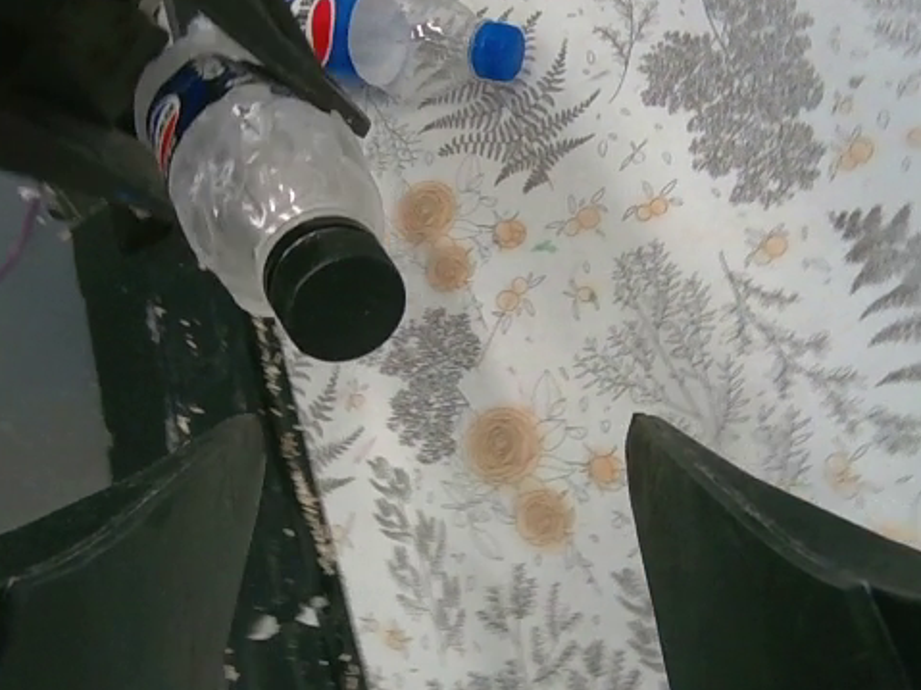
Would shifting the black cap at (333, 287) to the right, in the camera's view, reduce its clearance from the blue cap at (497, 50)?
yes
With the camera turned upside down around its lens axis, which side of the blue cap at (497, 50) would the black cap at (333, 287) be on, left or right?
right
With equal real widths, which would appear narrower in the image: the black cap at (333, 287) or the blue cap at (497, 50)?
the blue cap
